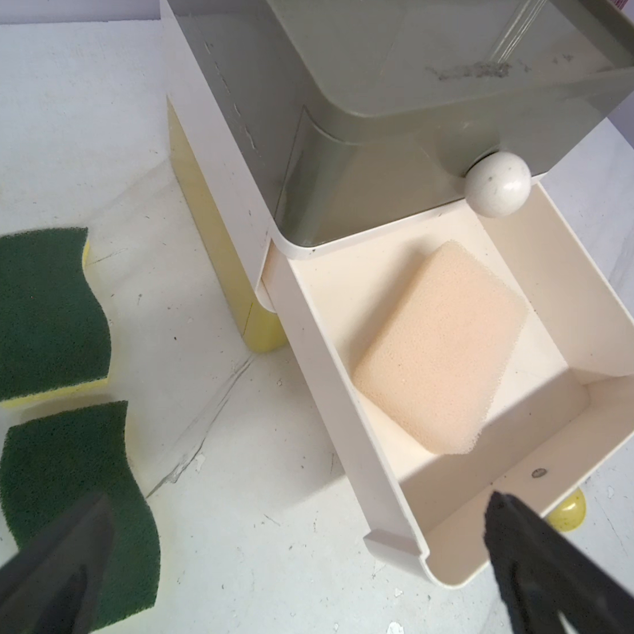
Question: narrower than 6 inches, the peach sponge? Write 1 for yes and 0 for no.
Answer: 1

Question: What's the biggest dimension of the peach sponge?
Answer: 5 inches.

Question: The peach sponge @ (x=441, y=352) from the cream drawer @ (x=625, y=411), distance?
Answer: 5 inches.

